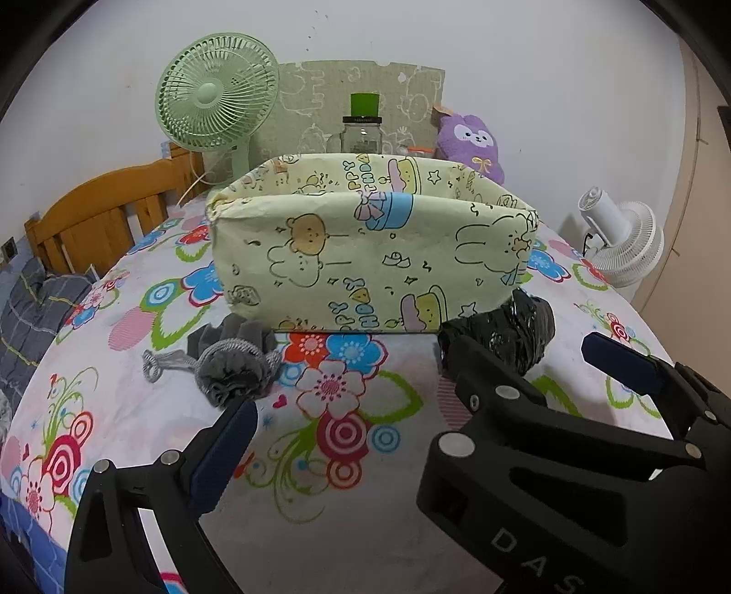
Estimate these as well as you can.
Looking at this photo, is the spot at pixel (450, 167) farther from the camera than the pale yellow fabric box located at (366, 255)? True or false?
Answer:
true
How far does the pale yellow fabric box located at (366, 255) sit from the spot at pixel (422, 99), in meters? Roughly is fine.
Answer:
about 0.57 m
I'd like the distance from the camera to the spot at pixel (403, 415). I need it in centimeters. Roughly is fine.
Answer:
about 15 cm
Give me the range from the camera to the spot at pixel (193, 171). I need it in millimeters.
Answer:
about 483 mm
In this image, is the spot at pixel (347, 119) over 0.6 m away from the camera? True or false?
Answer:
false
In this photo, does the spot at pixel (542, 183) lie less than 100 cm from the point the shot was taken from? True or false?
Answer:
true
